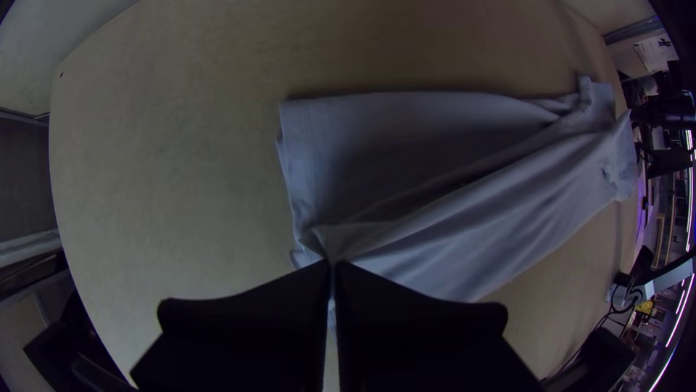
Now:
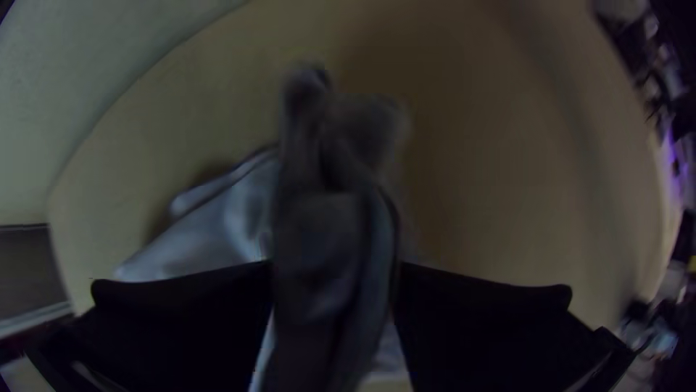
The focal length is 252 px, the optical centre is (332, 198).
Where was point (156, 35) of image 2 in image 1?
out of view
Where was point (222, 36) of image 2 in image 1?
out of view
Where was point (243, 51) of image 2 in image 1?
out of view
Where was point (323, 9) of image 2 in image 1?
out of view
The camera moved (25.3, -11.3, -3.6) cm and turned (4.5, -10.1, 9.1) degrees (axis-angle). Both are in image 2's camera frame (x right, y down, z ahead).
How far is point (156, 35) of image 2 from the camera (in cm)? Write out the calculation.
Same point in image 1: out of view, so can't triangulate
Depth by eye ≈ 19.7 cm
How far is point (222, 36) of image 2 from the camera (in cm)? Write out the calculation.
Same point in image 1: out of view, so can't triangulate
Depth by eye ≈ 23.7 cm
